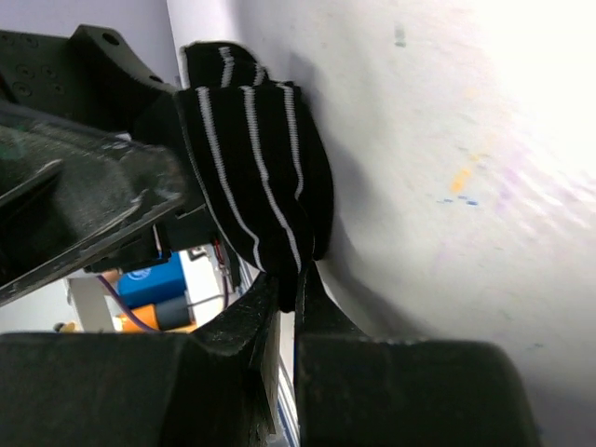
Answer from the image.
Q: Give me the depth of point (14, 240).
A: The depth is 0.111 metres.
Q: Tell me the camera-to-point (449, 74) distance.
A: Maybe 0.062 metres.
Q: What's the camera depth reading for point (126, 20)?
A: About 0.533 metres.
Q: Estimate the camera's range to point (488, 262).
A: I'd estimate 0.064 metres.
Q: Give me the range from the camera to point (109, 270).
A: The camera is 0.400 metres from point (109, 270).
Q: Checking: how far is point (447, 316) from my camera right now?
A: It's roughly 0.079 metres from the lens.
